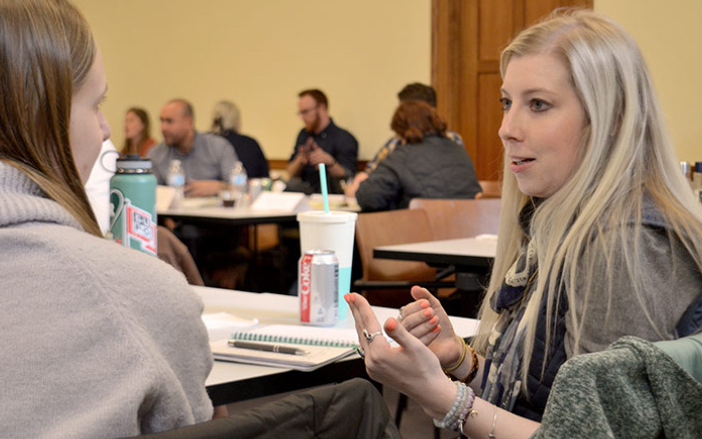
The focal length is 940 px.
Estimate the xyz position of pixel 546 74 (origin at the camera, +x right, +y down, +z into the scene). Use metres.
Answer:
(0.30, -0.22, 1.43)

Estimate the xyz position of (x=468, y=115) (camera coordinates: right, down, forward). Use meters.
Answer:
(0.98, -0.87, 7.91)

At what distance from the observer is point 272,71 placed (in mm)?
8788

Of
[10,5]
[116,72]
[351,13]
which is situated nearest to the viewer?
[10,5]

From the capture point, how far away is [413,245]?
3.13 meters

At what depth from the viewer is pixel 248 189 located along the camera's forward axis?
19.6ft

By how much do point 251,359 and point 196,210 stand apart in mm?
3889

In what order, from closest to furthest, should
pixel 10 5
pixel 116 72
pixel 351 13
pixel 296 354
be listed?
pixel 10 5, pixel 296 354, pixel 351 13, pixel 116 72

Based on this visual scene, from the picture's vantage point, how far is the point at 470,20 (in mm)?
7774

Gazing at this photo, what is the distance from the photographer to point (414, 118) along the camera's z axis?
16.4ft

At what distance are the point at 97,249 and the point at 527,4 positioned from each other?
7095 millimetres

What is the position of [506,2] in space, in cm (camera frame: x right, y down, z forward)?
(125, -175, 761)

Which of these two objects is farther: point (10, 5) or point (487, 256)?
point (487, 256)

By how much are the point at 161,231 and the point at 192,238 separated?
3220mm

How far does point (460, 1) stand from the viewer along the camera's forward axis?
7.79 meters

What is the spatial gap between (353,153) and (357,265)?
3689mm

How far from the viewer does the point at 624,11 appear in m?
7.05

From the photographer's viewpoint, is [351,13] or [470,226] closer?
[470,226]

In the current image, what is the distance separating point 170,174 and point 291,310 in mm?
4091

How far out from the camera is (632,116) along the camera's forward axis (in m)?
1.37

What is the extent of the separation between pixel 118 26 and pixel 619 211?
9238 millimetres

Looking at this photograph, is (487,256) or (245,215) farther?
(245,215)

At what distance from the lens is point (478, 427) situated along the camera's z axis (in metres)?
1.24
